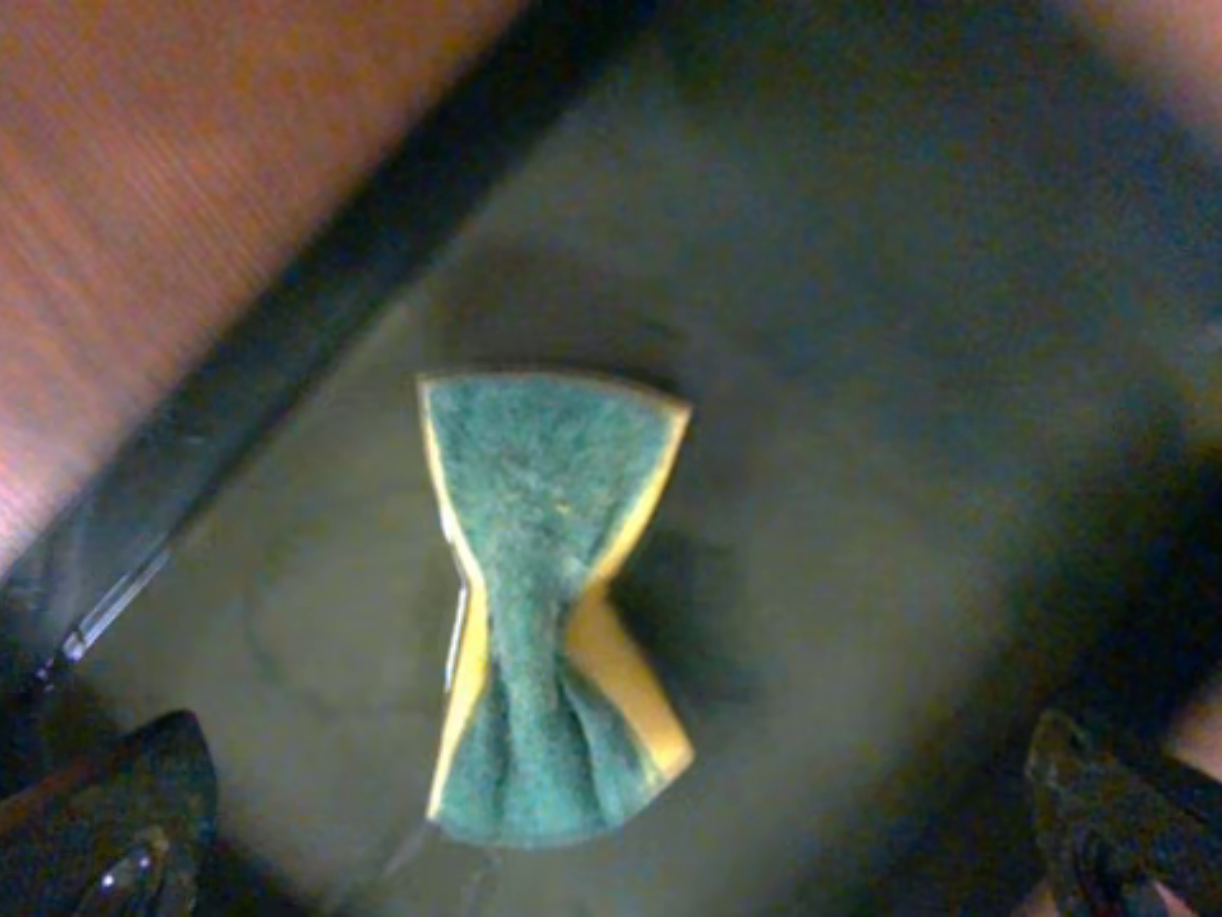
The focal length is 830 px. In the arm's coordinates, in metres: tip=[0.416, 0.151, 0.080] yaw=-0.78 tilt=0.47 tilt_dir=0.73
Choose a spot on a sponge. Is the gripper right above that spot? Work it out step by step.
Sponge: at (548, 612)
Spot straight below the gripper: (610, 636)
Error right in the picture ~ -0.011 m
Error up in the picture ~ 0.006 m
Picture right, in the arm's axes = (cos(yaw), sin(yaw)) = (cos(-0.78), sin(-0.78)) = (0.711, -0.703)
Picture up, in the arm's axes = (-sin(yaw), cos(yaw)) = (0.703, 0.711)
Move = error right * picture right + error up * picture up = -0.011 * (0.711, -0.703) + 0.006 * (0.703, 0.711) = (-0.004, 0.012) m
Goal = tip + move = (0.416, 0.151) + (-0.004, 0.012) = (0.412, 0.163) m
Length of the move = sqrt((-0.004)**2 + 0.012**2) = 0.013 m
Lined up (within 0.02 m)? 0.013 < 0.02, so yes
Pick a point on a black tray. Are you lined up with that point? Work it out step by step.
Black tray: at (955, 304)
Spot straight below the gripper: (610, 636)
Error right in the picture ~ 0.081 m
Error up in the picture ~ 0.073 m
Picture right, in the arm's axes = (cos(yaw), sin(yaw)) = (cos(-0.78), sin(-0.78)) = (0.711, -0.703)
Picture up, in the arm's axes = (-sin(yaw), cos(yaw)) = (0.703, 0.711)
Move = error right * picture right + error up * picture up = 0.081 * (0.711, -0.703) + 0.073 * (0.703, 0.711) = (0.109, -0.005) m
Goal = tip + move = (0.416, 0.151) + (0.109, -0.005) = (0.525, 0.146) m
Length of the move = sqrt(0.109**2 + (-0.005)**2) = 0.109 m
Lined up (within 0.02 m)? 0.109 >= 0.02, so no
